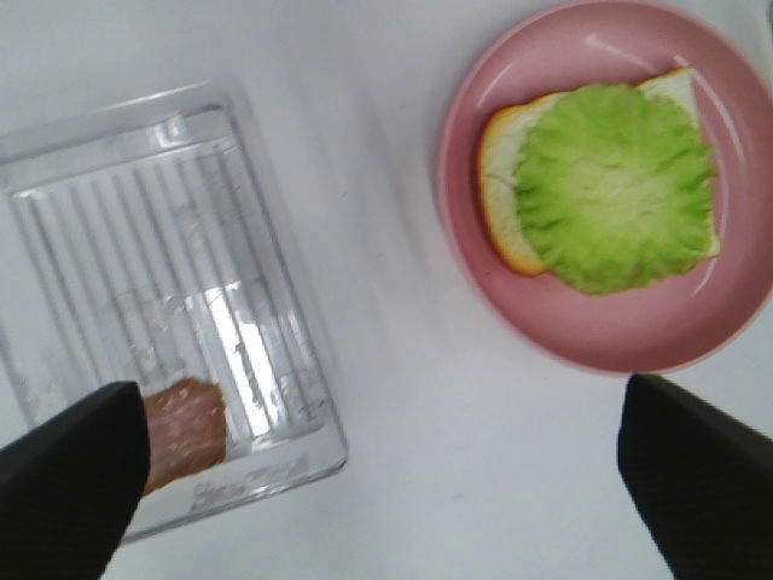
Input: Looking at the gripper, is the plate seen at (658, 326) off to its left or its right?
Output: right
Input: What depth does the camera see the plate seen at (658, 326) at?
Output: Its depth is about 13.7 inches.
